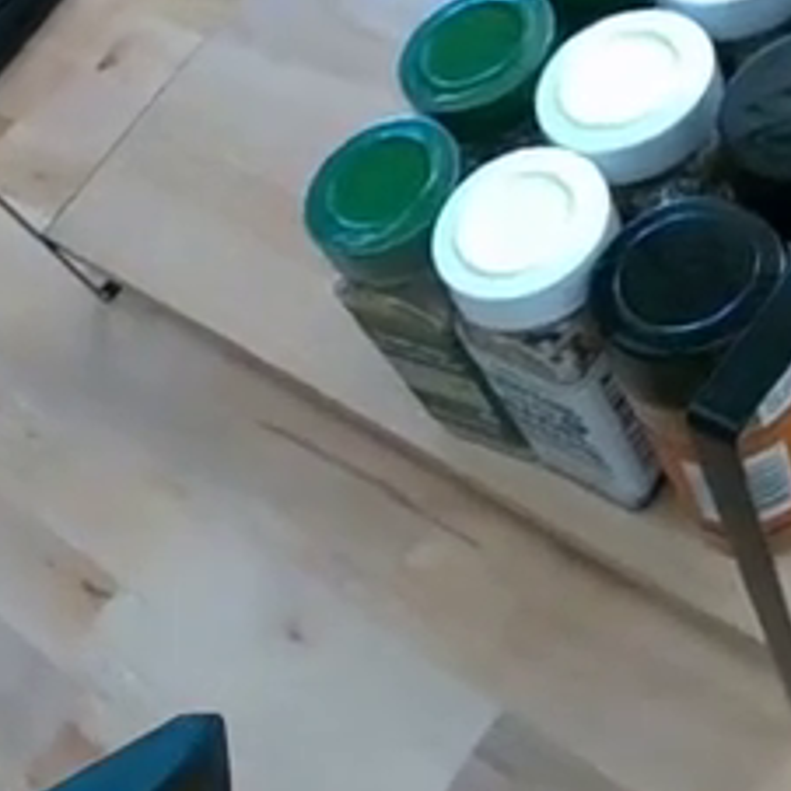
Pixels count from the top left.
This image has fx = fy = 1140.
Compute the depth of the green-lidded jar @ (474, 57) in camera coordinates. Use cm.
Around 30.0 cm
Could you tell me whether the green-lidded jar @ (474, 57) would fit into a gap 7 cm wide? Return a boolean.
True
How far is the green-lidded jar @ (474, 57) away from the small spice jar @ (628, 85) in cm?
Around 4.9 cm
